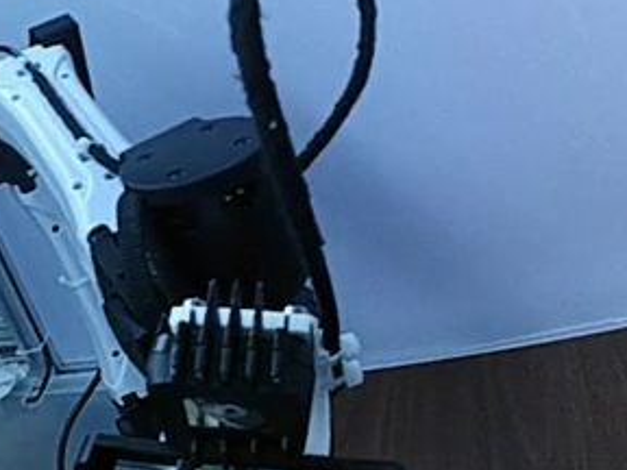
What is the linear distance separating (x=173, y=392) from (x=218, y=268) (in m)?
0.10

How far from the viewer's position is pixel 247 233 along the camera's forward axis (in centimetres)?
25.3

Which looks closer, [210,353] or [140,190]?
[210,353]

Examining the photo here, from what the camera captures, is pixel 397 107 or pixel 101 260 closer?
pixel 101 260

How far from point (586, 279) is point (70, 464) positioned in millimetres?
581

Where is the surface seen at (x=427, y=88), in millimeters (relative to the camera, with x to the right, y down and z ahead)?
(108, -134, 674)

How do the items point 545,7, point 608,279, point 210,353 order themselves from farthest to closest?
point 608,279 → point 545,7 → point 210,353

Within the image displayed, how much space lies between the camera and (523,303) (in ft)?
2.57

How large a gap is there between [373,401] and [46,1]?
0.51 metres

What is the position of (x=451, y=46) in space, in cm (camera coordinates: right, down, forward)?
(12.9, -16.9, 65.3)

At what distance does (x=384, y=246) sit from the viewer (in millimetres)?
758

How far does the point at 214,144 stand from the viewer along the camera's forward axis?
266 millimetres

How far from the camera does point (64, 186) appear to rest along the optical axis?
37.5 cm

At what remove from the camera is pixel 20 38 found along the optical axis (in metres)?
0.67

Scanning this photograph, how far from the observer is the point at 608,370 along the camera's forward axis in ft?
2.22

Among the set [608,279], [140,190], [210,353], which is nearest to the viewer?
[210,353]

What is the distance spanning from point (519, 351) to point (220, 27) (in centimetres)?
43.4

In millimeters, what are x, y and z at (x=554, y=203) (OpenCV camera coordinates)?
(244, -30, 723)

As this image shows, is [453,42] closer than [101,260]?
No

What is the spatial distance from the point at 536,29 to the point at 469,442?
376 mm

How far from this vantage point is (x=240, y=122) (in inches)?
11.08

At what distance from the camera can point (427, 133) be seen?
695mm

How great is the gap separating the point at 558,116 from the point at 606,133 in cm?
5.4
